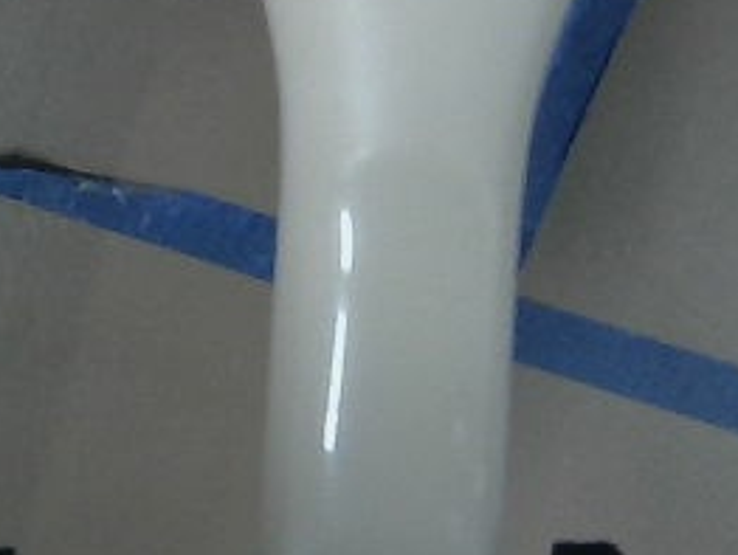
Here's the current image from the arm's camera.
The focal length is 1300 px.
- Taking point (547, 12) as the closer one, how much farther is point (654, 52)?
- 5.7 centimetres.
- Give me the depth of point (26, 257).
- 18.8 centimetres.
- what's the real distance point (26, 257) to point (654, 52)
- 9.3 centimetres.
